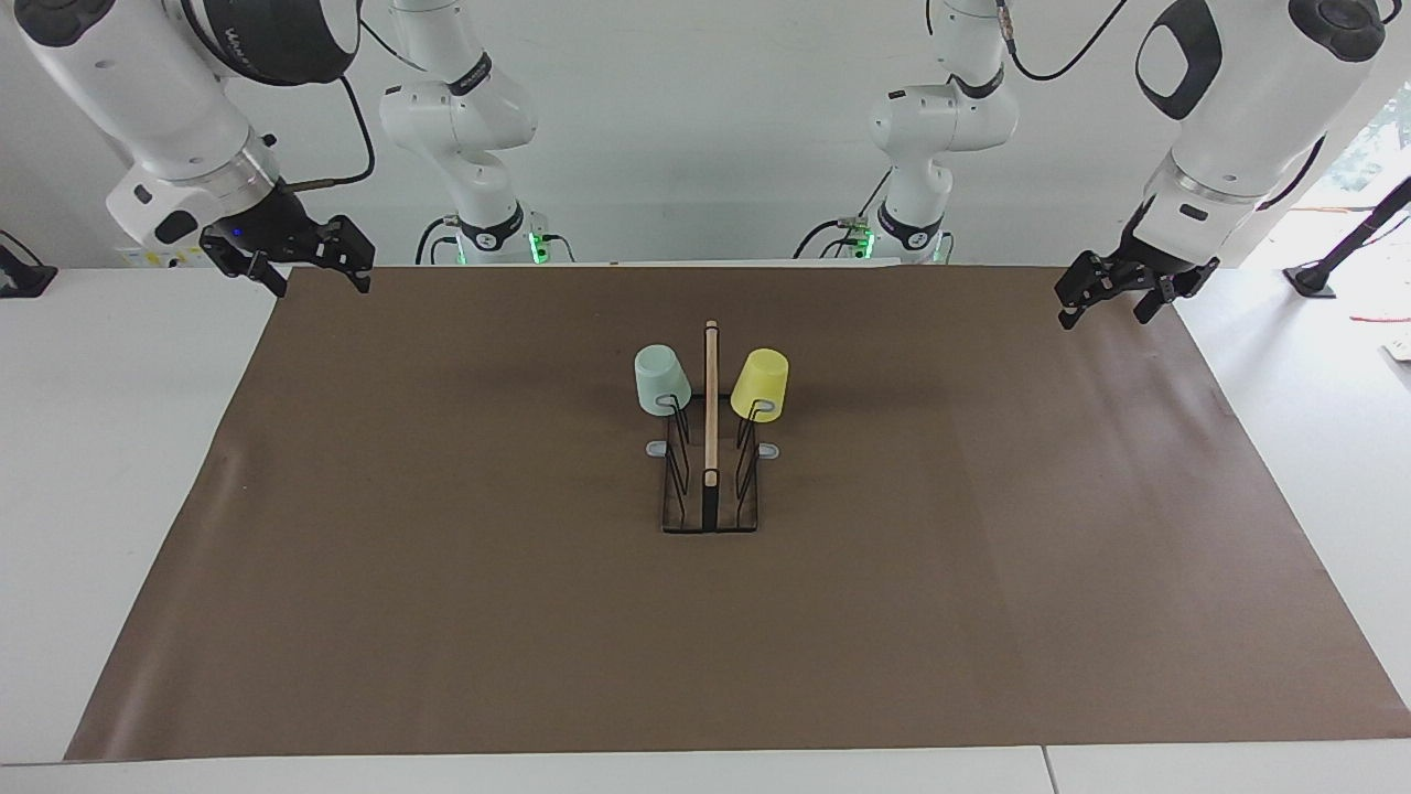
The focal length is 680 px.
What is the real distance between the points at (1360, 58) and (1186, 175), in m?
0.12
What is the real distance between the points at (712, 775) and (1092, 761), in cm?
44.2
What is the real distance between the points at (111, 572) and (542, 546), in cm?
56.2
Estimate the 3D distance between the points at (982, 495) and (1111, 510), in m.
0.18
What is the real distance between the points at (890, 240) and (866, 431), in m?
0.48
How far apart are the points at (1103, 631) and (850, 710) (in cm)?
35.4
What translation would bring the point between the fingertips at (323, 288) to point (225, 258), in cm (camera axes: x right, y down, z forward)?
-5.7, -1.8, -7.3
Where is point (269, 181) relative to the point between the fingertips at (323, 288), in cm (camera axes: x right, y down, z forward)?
4.3, -6.8, -16.0
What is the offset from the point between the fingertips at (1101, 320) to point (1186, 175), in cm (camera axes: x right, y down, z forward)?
-3.9, -10.3, -19.1
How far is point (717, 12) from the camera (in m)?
1.48
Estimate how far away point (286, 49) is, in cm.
51.8
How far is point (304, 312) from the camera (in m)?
1.17
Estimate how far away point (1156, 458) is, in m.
1.03
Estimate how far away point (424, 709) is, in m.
0.81
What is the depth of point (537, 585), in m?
0.90
